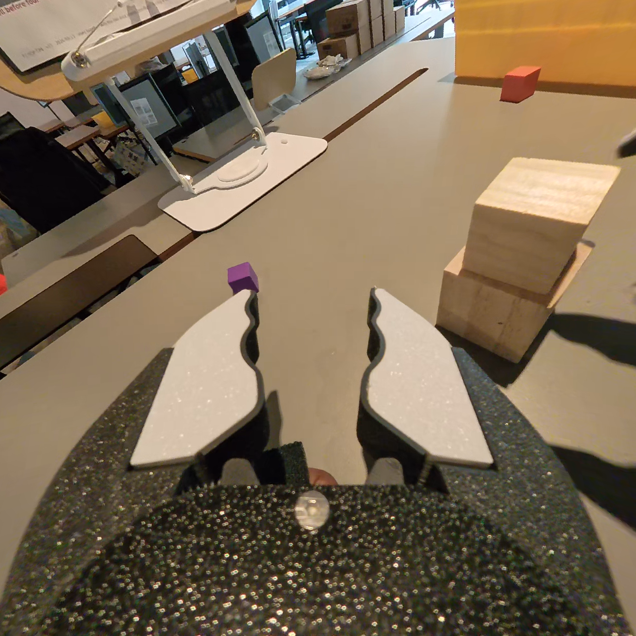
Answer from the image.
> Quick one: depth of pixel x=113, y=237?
390 millimeters
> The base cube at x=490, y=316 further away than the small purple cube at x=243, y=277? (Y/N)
N
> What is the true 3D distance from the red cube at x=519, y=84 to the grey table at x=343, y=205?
254 millimeters
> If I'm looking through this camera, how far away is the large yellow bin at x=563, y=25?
310 millimeters
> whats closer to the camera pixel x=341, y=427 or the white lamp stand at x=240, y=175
pixel x=341, y=427
